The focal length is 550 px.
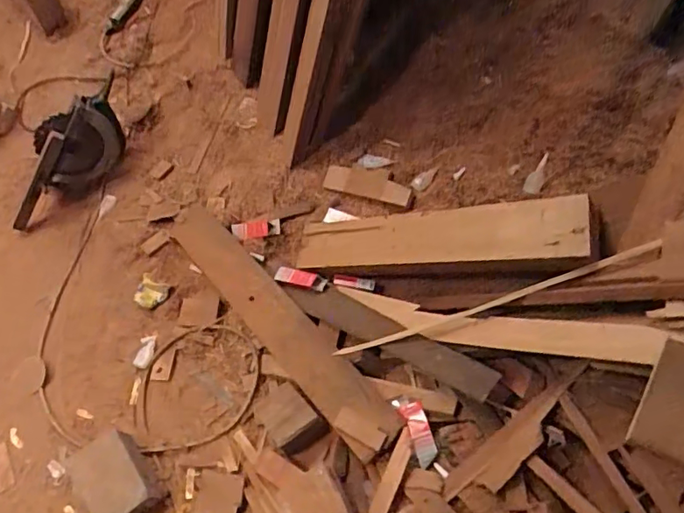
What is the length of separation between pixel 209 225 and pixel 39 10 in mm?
1299

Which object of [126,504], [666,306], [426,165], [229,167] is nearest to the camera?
[666,306]

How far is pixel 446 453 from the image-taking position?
3.432ft

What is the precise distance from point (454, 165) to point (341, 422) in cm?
66.8

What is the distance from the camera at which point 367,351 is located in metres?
1.16

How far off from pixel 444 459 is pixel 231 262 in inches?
27.38

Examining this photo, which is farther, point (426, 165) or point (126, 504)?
point (426, 165)

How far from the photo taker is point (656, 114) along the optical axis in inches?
40.88

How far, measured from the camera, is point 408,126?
1.40 metres

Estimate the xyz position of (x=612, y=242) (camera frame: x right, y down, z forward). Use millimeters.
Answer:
(509, -26, 1035)

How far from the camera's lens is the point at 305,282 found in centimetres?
131.2

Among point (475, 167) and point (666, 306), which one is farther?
point (475, 167)

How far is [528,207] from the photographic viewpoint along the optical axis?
3.505ft

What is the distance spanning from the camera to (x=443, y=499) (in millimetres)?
1000

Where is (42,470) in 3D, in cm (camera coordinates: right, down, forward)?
(-63.4, 45.3, 116.5)

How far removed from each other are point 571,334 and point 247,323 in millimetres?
724

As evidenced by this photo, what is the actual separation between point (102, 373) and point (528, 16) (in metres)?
1.30

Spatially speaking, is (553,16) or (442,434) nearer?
(442,434)

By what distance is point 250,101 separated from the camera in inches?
64.98

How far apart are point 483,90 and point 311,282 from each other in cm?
62.6

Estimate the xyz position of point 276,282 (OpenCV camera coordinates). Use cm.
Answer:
(-16.0, 6.3, 134.3)

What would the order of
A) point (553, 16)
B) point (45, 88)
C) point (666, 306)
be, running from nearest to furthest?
point (666, 306)
point (553, 16)
point (45, 88)

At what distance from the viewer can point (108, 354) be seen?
134.5 centimetres
